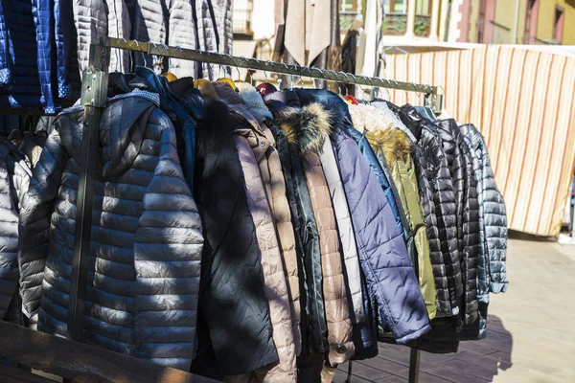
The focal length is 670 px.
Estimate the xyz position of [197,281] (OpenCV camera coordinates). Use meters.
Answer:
(-0.29, 0.30, 2.20)

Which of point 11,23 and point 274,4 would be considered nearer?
point 11,23

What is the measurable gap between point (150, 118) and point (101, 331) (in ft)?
2.60

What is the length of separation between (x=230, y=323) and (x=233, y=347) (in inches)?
3.3

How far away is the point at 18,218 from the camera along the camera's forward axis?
260cm

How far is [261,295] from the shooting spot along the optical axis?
231 cm

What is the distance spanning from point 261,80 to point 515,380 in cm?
1063

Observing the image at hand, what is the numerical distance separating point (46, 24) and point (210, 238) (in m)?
2.05

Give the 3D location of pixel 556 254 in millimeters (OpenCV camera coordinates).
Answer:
(3735, 872, 9305)

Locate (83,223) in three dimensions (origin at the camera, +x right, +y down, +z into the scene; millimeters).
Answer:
(-726, 114, 2387)

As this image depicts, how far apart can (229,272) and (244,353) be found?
0.93 ft

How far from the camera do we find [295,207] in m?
2.65

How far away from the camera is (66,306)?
246 centimetres

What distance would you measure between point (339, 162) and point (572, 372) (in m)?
3.13

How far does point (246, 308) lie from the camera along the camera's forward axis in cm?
230

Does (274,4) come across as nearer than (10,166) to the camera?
No

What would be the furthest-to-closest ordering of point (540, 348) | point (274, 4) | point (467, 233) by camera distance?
point (274, 4) > point (540, 348) > point (467, 233)

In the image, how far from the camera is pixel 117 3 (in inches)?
152

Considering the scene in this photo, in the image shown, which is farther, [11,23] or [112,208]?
[11,23]

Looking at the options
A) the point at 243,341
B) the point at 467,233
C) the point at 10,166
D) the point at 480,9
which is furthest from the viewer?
the point at 480,9

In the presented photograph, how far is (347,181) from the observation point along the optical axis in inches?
112

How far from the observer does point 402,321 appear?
287 cm

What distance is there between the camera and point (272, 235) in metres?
2.40
